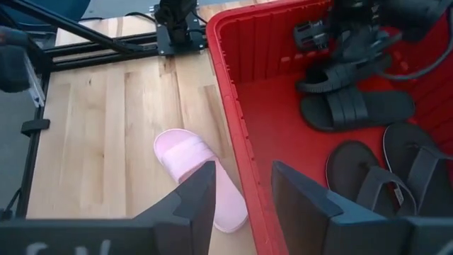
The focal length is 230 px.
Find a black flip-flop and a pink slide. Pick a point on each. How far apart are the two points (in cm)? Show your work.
Black flip-flop: pixel (347, 109), depth: about 47.3 cm
Pink slide: pixel (182, 151), depth: about 45.5 cm
Gap in the image plane: about 34.5 cm
Depth gap = 47.3 - 45.5 = 1.8 cm
Total distance = sqrt(gap in the image plane^2 + depth gap^2) = sqrt(34.5^2 + 1.8^2) = 34.5 cm
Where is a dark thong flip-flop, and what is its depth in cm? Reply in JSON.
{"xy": [415, 159], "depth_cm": 42.2}
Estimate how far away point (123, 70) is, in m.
0.623
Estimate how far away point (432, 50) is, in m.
0.444
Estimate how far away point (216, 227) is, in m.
0.434
